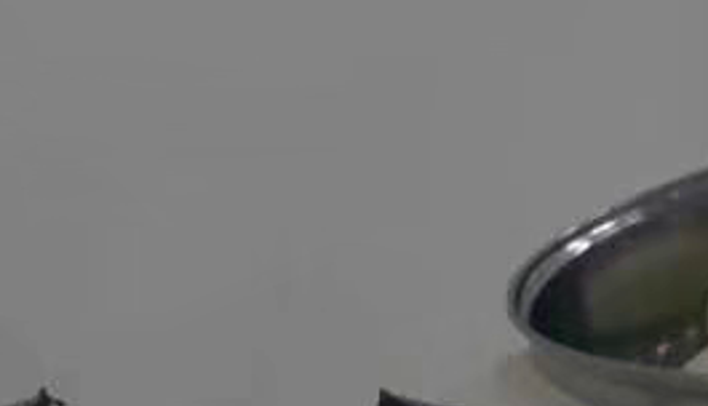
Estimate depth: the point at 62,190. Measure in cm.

approximately 55.6 centimeters

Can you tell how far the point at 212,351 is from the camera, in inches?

approximately 23.4 inches

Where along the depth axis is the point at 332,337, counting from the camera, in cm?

approximately 60.9 centimeters

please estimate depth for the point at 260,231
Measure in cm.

approximately 58.5 centimeters

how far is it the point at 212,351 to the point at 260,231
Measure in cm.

approximately 9.0 centimeters

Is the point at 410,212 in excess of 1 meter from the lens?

no

